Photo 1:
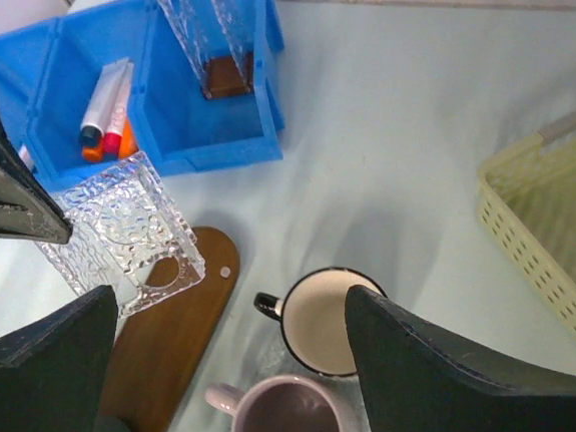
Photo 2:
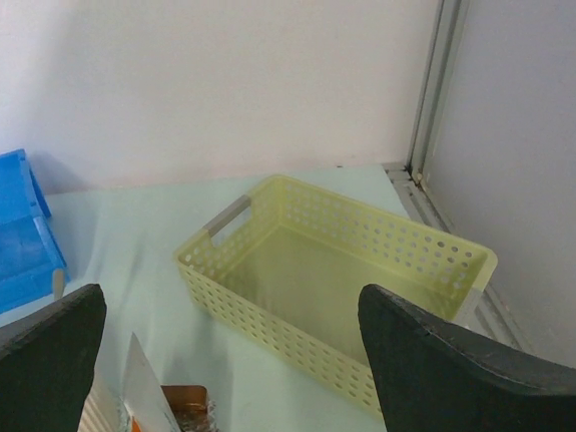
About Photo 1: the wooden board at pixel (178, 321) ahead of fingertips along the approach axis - 0.148 metres
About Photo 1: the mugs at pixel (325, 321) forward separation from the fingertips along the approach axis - 0.093 metres
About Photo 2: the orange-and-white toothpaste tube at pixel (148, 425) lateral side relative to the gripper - left
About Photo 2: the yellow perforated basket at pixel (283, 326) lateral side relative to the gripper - right
